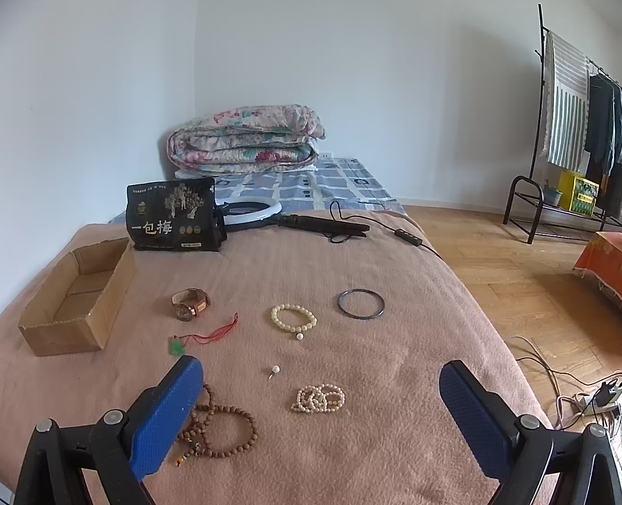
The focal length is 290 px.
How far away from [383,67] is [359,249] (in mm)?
1490

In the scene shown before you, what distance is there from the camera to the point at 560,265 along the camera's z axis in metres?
1.19

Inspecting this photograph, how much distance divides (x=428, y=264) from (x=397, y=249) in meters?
0.08

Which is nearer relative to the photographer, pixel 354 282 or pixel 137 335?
pixel 137 335

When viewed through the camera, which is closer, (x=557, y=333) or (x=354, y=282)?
(x=354, y=282)

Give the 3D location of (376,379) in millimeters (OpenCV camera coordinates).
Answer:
(73, 143, 293)

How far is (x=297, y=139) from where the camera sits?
122.4 centimetres

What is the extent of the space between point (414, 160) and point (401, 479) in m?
1.86

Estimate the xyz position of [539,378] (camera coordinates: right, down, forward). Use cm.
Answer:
(68.8, 36.3, 58.9)

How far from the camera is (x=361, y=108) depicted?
5.216ft

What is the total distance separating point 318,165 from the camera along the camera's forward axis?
1471 mm

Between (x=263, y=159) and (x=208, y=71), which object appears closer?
(x=263, y=159)

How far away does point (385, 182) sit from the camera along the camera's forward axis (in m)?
1.82

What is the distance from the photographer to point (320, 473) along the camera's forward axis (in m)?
0.20

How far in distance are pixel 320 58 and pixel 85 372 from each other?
1.81 meters

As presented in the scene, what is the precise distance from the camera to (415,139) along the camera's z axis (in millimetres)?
1678

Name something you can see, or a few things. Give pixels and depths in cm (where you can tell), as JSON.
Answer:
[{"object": "pearl strand", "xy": [318, 398]}, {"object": "clothes rack", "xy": [585, 138]}, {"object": "watch", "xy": [190, 304], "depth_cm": 41.3}, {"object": "ring light", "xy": [253, 212]}, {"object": "folded quilt", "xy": [244, 143], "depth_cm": 123.3}, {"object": "small pearl pin", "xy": [273, 371], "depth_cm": 30.4}]

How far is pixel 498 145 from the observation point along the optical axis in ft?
5.40
